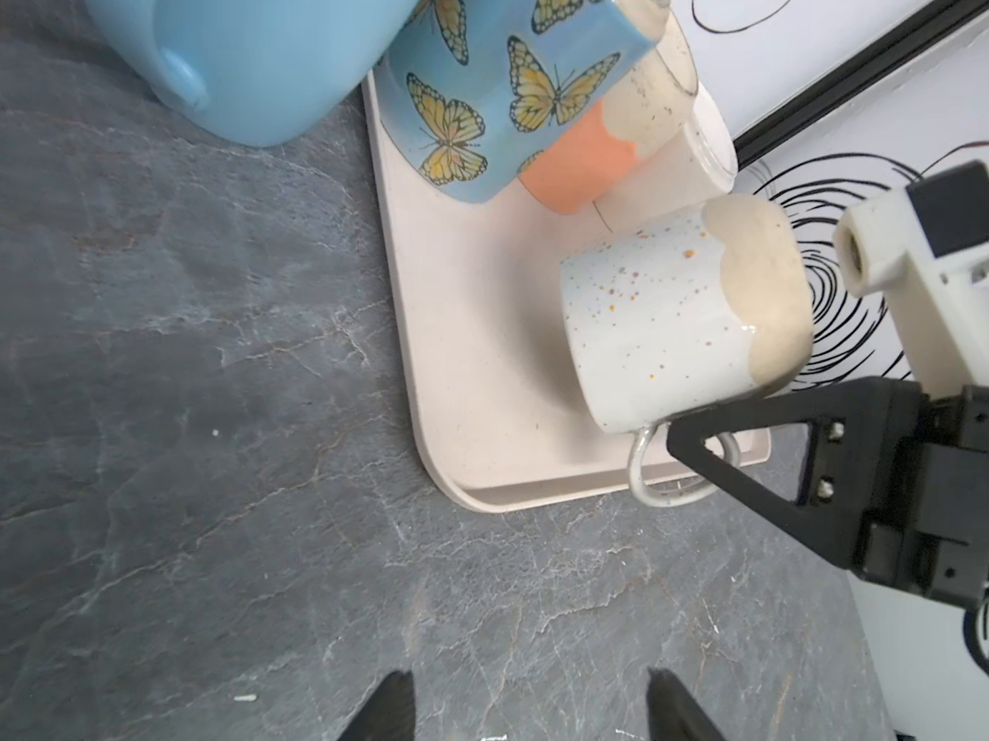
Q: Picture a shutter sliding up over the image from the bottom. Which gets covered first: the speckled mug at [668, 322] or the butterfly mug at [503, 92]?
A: The speckled mug
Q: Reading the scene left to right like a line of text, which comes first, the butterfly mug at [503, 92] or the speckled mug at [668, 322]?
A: The butterfly mug
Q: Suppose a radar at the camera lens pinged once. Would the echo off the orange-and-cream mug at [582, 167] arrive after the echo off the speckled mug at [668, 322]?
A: Yes
